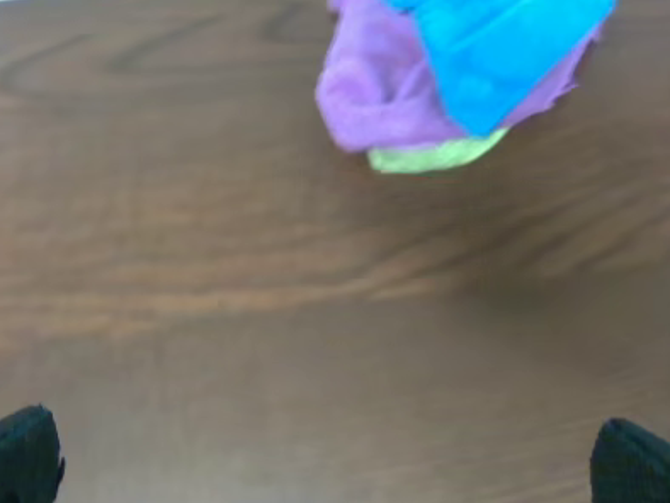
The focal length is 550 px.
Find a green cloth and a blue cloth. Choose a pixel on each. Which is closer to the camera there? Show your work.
Green cloth: pixel (456, 153), depth ≈ 40.4 cm
Blue cloth: pixel (505, 11), depth ≈ 34.5 cm
Compare the depths: 34.5 < 40.4
Closer to the camera: blue cloth
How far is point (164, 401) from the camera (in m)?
0.363
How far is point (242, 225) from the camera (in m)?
0.409
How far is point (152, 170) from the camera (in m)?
0.434
